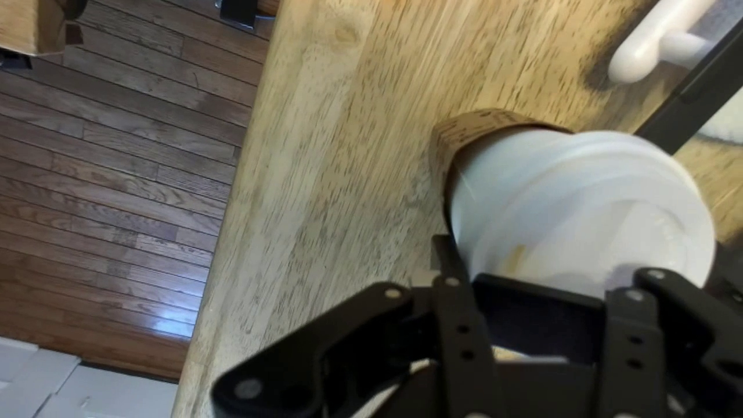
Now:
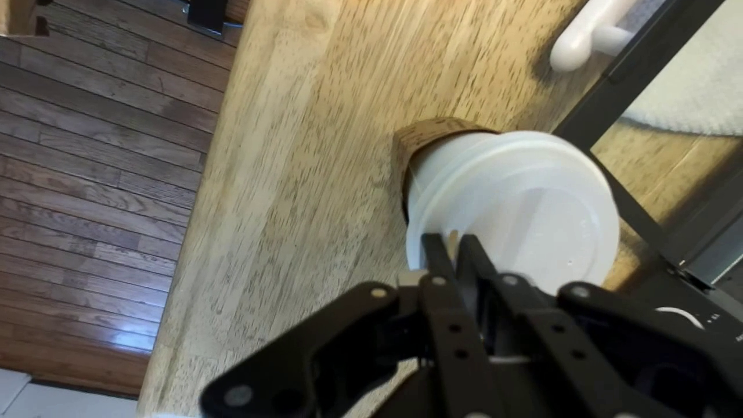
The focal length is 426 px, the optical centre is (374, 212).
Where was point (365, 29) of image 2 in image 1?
[399, 42]
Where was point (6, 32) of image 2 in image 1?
[35, 52]
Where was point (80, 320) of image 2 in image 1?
[124, 308]
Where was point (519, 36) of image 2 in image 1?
[572, 43]
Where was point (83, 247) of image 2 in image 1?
[125, 238]
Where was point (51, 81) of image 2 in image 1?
[92, 78]
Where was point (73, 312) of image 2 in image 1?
[117, 299]
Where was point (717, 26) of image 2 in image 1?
out of view
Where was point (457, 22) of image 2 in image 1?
[502, 30]
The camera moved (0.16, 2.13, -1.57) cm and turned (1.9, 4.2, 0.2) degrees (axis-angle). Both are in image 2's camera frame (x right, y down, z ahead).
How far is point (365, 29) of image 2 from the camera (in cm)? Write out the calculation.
Same point in image 1: (399, 42)
Lens distortion: small
Without the rotation = (399, 42) rotated by (-1.9, -4.2, -0.2) degrees = (367, 58)
Parallax in y = 58 − 29 = 29 px
Pixels from centre = 58 − 212 = -154 px
Depth = (focal length × move down − pixels from centre × move ahead) / parallax = (426 × 2.13 − (-154) × (-1.57)) / 29 = (907.38 − 241.78) / 29 = 665.6 / 29 = 23.0 cm
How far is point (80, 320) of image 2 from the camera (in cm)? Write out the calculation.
Same point in image 1: (124, 308)
Lens distortion: small
Without the rotation = (124, 308) rotated by (-1.9, -4.2, -0.2) degrees = (78, 329)
Parallax in y = 329 − 320 = 9 px, too small to triangulate
Estimated depth ≈ 135.7 cm
